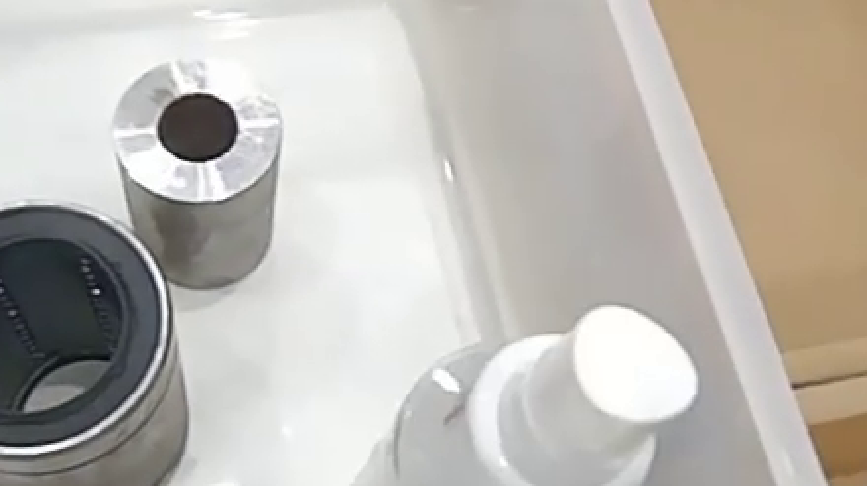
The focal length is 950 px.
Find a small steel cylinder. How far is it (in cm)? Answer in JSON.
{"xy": [200, 134], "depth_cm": 21.3}
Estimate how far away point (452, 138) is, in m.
0.273
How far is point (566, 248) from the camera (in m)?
0.212
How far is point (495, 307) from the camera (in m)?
0.256
